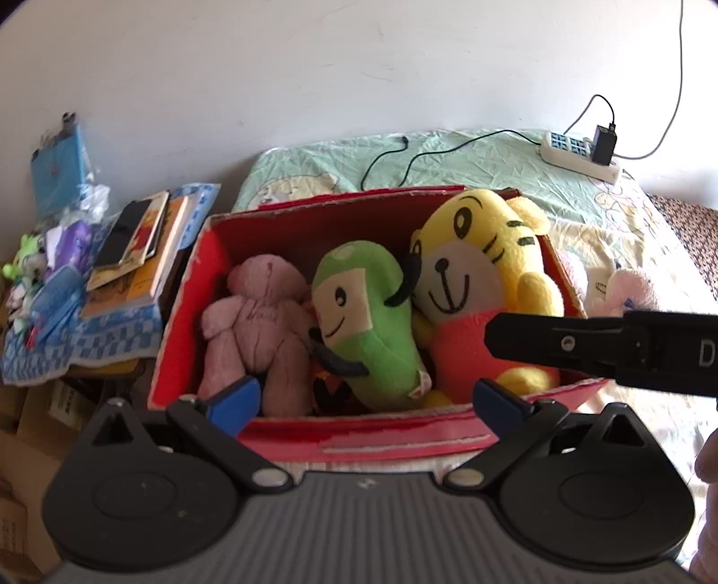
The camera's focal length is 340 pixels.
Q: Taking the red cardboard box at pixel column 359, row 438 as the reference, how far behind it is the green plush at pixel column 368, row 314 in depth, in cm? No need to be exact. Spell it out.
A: four centimetres
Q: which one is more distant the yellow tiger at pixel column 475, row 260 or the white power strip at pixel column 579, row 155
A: the white power strip
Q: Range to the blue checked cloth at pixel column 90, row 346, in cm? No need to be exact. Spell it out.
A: thirty-seven centimetres
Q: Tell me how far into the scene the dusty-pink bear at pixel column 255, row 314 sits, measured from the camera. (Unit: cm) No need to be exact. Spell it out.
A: twenty-five centimetres
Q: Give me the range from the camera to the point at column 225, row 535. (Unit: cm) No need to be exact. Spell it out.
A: four centimetres
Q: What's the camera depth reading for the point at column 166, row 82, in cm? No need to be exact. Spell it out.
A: forty-six centimetres
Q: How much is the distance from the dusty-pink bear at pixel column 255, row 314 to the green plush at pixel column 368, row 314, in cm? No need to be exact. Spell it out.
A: nine centimetres
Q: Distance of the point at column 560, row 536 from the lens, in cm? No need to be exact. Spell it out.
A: four centimetres
